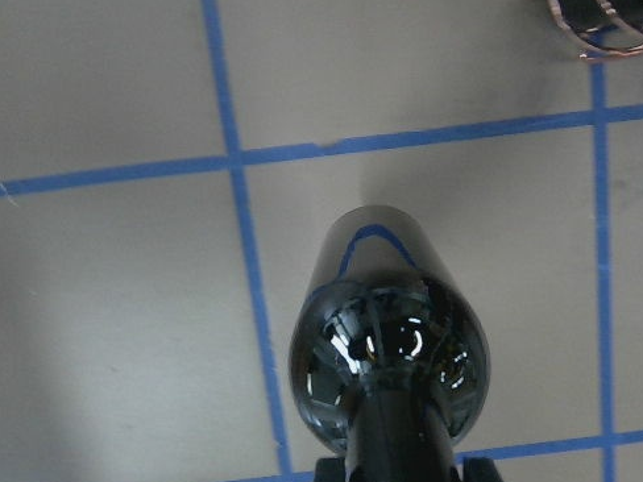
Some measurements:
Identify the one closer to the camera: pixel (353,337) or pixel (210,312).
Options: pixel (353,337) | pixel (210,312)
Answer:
pixel (353,337)
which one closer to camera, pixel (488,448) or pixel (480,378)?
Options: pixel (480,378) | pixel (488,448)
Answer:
pixel (480,378)
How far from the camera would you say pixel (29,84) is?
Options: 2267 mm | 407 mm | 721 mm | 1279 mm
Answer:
407 mm
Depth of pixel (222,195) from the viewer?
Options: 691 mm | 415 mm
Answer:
415 mm
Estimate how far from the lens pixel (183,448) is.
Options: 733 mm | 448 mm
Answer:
448 mm
